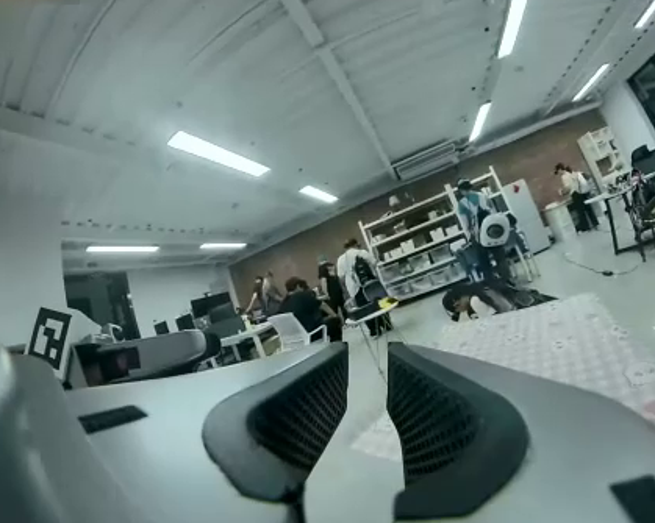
[INFO] the spot at pixel (211,177) z-depth (feet): 9.9
[INFO] the tablecloth @ (571,347) depth value (feet): 1.3
[INFO] z offset the spot at pixel (468,71) from the spot at pixel (372,22) (feet): 2.3
[INFO] camera range to the spot at pixel (465,89) (feet): 8.0
[INFO] range to the spot at pixel (527,347) (feet): 1.7
[INFO] depth reading for the spot at pixel (415,186) (feet): 14.8
[INFO] the spot at pixel (549,108) depth (from camera) (feet): 9.2
